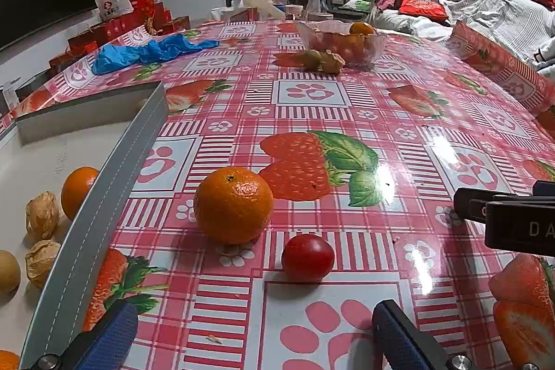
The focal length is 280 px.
Operator: Grasp planning: width of the orange located at [234, 201], in mm?
Robot: 37 mm
Operator: Let me know the depth of the small red tomato located at [309, 257]. Measure in mm.
Robot: 119 mm
Operator: Would a ruler show the small red tomato located at [309, 257] as wider than 48 mm? True or false?
Robot: False
Operator: Which has the larger depth value, the tray located at [109, 130] or the orange located at [234, 201]?
Robot: The tray
